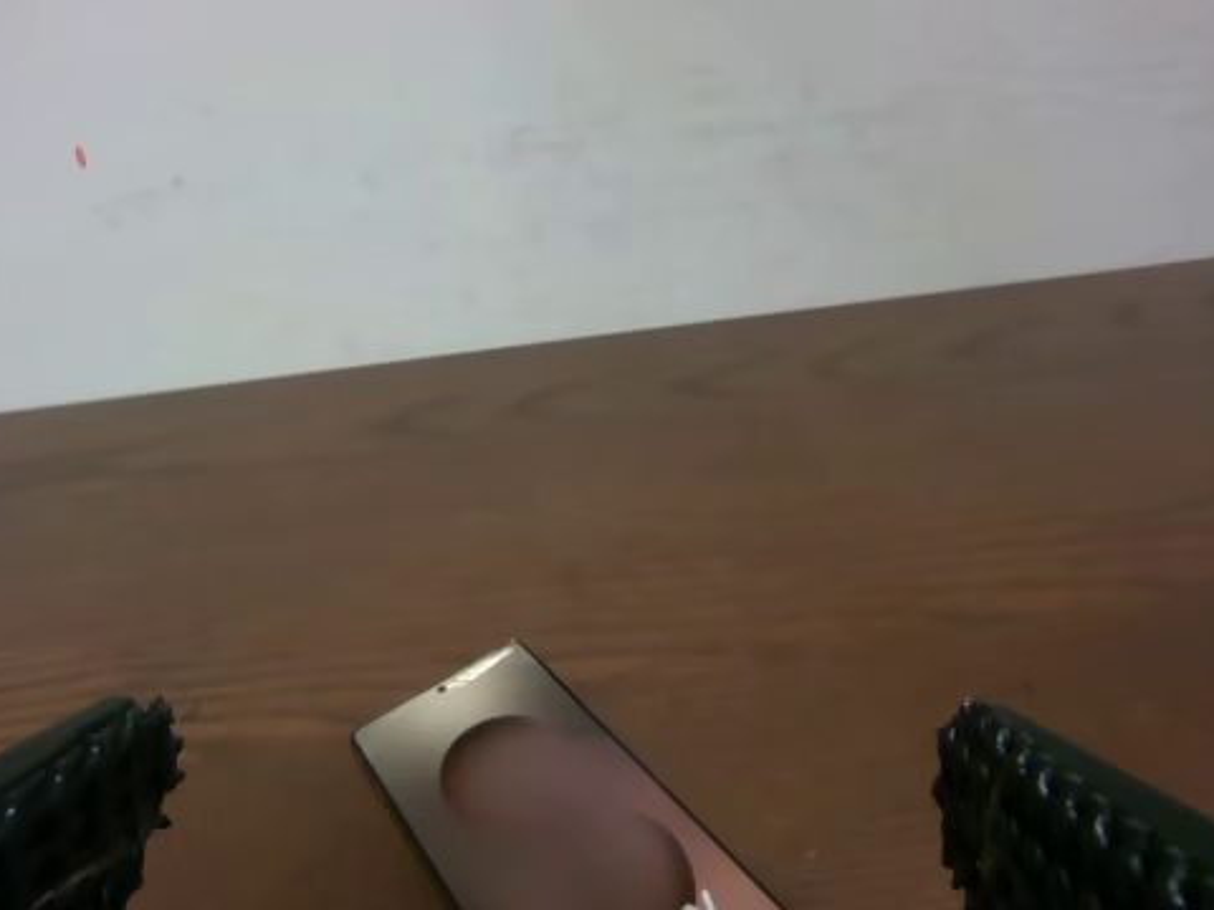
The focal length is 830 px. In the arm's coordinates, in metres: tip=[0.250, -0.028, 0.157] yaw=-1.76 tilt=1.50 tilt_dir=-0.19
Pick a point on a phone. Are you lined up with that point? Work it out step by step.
Phone: pixel (547, 830)
Spot straight below the gripper: below the picture
Gap right in the picture ≈ -0.014 m
Gap up in the picture ≈ 0.105 m
Picture right, in the arm's axes = (cos(yaw), sin(yaw)) = (cos(-1.76), sin(-1.76)) = (-0.188, -0.982)
Picture up, in the arm's axes = (-sin(yaw), cos(yaw)) = (0.982, -0.188)
Move = gap right × picture right + gap up × picture up = -0.014 × (-0.188, -0.982) + 0.105 × (0.982, -0.188) = (0.106, -0.006) m
Target = tip + move = (0.250, -0.028) + (0.106, -0.006) = (0.356, -0.034) m
Length of the move = √(0.106² + (-0.006)²) = 0.106 m
Lined up (within 0.02 m)? 0.106 ≥ 0.02, so no
